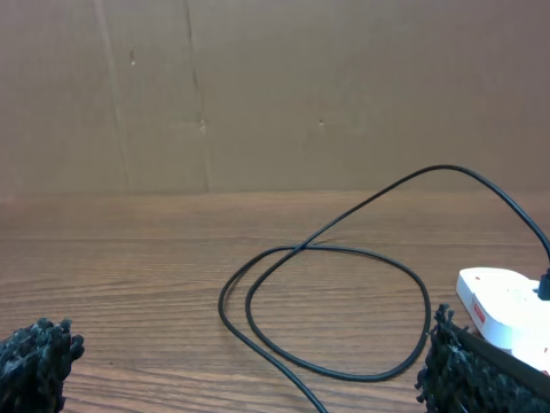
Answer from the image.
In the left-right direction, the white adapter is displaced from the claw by 7.9 in right.
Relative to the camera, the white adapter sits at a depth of 10.4 in.
